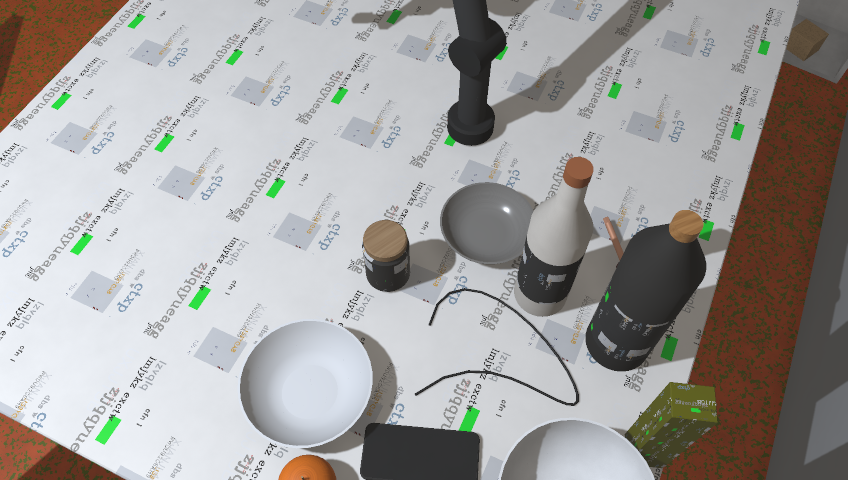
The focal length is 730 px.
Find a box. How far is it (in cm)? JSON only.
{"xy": [673, 422], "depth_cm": 75.9}
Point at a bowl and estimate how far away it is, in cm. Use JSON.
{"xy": [305, 383], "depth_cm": 96.6}
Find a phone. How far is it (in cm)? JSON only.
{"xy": [418, 453], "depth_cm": 91.5}
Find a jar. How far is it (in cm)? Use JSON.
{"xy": [386, 255], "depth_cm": 95.2}
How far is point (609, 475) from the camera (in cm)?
89.3
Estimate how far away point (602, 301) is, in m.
0.909
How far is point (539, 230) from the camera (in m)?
0.863
